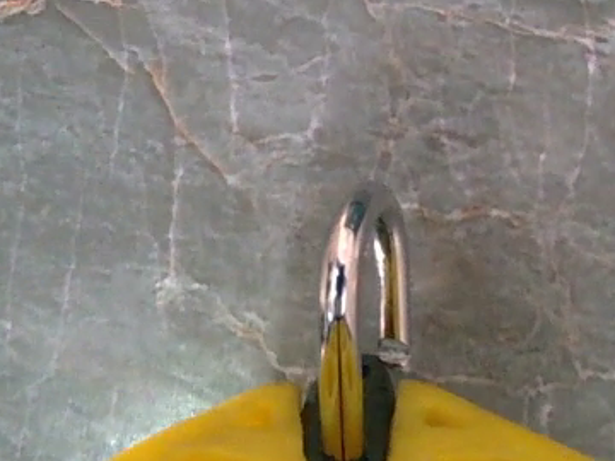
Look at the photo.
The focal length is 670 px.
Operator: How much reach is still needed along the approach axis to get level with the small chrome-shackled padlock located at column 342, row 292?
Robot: It's 6 millimetres.
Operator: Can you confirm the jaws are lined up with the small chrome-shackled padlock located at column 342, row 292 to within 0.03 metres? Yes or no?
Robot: Yes
